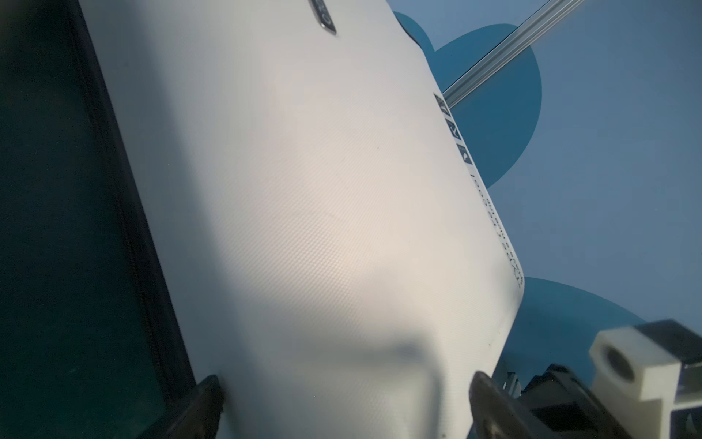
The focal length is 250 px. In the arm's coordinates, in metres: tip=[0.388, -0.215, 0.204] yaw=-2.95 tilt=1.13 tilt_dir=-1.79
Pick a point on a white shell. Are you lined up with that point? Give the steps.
White shell: at (303, 191)
Spot straight below the gripper: (345, 374)
Error right in the picture ≈ -0.033 m
Error up in the picture ≈ 0.056 m
Picture right, in the arm's axes = (cos(yaw), sin(yaw)) = (cos(-2.95), sin(-2.95)) = (-0.982, -0.190)
Picture up, in the arm's axes = (-sin(yaw), cos(yaw)) = (0.190, -0.982)
Move = error right · picture right + error up · picture up = -0.033 · (-0.982, -0.190) + 0.056 · (0.190, -0.982) = (0.043, -0.049) m
Target = tip + move = (0.388, -0.215) + (0.043, -0.049) = (0.431, -0.264) m
Length of the move = √(0.043² + (-0.049)²) = 0.065 m
Lined up (within 0.02 m)? 0.065 ≥ 0.02, so no
